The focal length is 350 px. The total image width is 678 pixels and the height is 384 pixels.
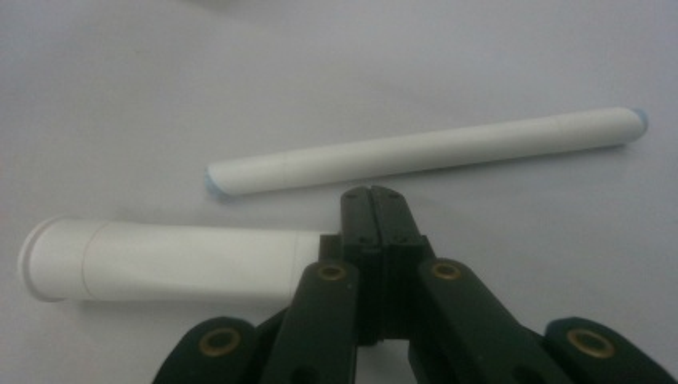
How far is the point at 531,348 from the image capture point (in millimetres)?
51

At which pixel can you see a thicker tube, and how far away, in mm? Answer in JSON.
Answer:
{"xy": [162, 261], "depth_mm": 107}

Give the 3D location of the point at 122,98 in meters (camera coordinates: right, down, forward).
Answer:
(-0.096, -0.042, 0.153)

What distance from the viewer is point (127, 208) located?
12.9 centimetres

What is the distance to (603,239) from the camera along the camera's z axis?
0.11m

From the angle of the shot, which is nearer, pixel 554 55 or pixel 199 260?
pixel 199 260

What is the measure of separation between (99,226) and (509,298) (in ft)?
0.41

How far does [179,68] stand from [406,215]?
0.429 ft

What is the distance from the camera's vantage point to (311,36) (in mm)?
158

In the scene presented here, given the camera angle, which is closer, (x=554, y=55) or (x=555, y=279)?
(x=555, y=279)

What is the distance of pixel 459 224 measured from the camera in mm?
114

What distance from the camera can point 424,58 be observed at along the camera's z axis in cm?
14.5

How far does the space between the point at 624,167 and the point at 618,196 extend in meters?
0.01

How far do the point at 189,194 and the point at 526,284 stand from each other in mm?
118

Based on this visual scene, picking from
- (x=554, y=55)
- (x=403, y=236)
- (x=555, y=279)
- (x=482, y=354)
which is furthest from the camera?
(x=554, y=55)

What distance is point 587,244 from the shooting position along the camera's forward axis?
107mm

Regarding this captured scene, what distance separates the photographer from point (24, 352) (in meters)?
0.11

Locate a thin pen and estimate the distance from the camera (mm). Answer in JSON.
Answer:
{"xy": [424, 152], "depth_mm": 115}

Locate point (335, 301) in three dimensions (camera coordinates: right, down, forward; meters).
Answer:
(-0.001, 0.019, 0.062)
